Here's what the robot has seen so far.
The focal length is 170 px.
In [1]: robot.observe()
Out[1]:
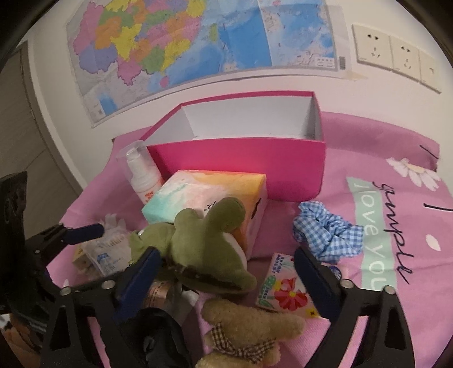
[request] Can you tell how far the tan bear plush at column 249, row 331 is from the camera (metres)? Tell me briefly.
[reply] Roughly 0.088 meters.
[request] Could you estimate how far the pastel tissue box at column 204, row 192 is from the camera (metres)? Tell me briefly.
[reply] Close to 0.163 meters.
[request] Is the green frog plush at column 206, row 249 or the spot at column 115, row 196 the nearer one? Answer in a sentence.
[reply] The green frog plush at column 206, row 249 is closest.
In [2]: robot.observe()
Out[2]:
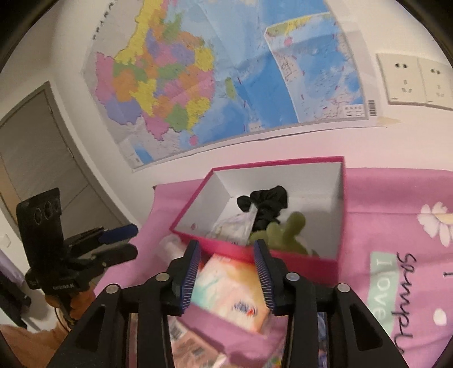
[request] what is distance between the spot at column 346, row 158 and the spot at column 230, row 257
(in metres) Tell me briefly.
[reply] Roughly 0.247 meters in a straight line.
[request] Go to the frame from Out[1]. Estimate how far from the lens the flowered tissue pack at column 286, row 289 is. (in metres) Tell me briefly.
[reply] Depth: 0.109 meters.
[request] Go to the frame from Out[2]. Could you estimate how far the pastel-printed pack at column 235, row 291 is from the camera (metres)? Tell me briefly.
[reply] Roughly 0.178 meters.
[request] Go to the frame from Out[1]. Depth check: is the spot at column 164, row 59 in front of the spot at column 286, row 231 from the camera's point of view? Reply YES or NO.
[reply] NO
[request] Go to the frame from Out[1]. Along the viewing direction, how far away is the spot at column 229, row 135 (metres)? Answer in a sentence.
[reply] The camera is 0.331 meters from the spot at column 229, row 135.
